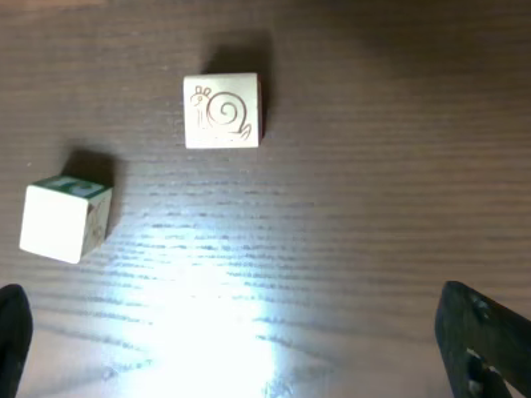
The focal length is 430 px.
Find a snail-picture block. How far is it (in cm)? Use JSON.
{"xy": [221, 93], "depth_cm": 17.4}
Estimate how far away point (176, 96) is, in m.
0.207
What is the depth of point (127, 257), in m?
0.223
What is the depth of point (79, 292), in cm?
22.9
